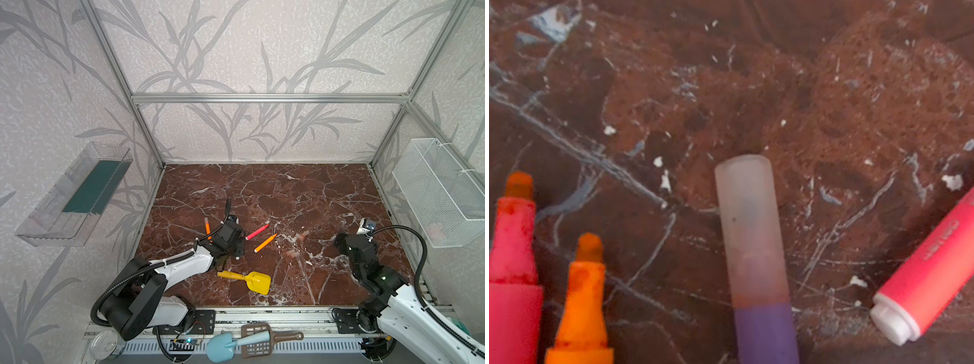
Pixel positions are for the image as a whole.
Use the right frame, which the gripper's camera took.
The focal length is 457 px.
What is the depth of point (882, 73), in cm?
14.2
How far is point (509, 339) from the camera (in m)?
0.104
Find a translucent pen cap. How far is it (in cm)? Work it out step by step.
Pixel: (749, 227)
Endpoints: (741, 156), (761, 306)
Span in the image = sqrt((761 - 741)^2 + (306 - 156)^2) = 151 px
Physical span ≈ 3.6 cm
Depth = focal length * physical span / span in the image = 457 * 3.6 / 151 = 10.9 cm
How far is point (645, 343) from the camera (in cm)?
12.0
